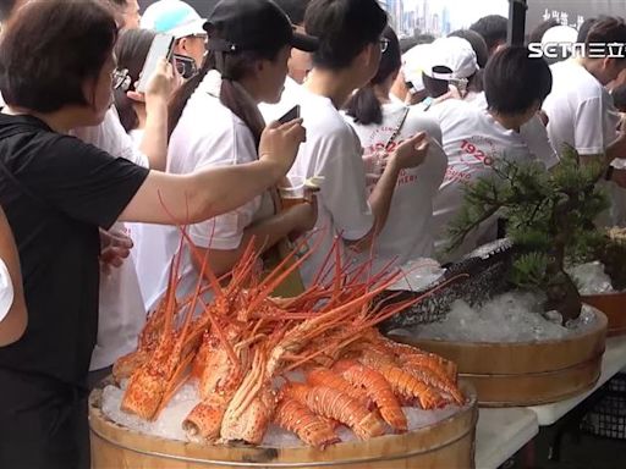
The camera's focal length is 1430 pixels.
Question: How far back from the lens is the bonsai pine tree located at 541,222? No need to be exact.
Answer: The distance from the camera to the bonsai pine tree located at 541,222 is 473cm.

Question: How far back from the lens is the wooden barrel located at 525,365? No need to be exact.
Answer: The distance from the camera to the wooden barrel located at 525,365 is 438cm.

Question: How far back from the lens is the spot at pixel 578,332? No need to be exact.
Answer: The distance from the camera to the spot at pixel 578,332 is 454cm.

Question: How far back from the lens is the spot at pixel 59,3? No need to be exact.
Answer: The distance from the camera to the spot at pixel 59,3 is 406cm.

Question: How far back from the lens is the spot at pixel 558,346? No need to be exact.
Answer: The distance from the camera to the spot at pixel 558,346 is 441cm.

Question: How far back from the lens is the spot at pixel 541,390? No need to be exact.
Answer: The distance from the camera to the spot at pixel 541,390 is 442cm.

